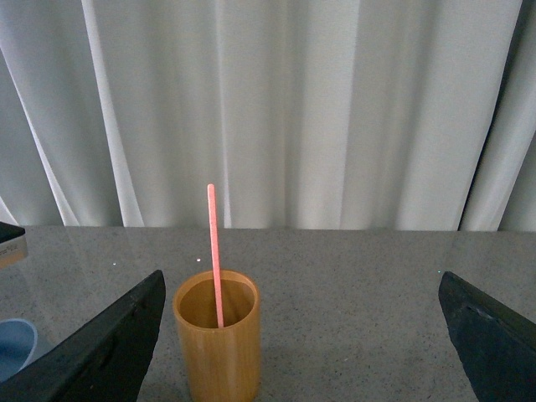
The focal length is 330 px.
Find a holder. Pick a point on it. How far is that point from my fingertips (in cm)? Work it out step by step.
Where the fingertips would meet: pixel (294, 280), depth ~ 10.0 cm
Holder: pixel (216, 347), depth ~ 28.6 cm
Ahead = object depth - fingertip depth = 28.6 - 10.0 = 18.6 cm
Right of the fingertips ~ -5.3 cm
Down from the fingertips ~ 10.0 cm
Distance = sqrt(ahead**2 + right**2 + down**2) = sqrt(18.6**2 + (-5.3)**2 + 10.0**2) = 21.8 cm
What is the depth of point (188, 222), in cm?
68.0
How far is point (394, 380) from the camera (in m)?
0.375
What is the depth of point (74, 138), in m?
0.571
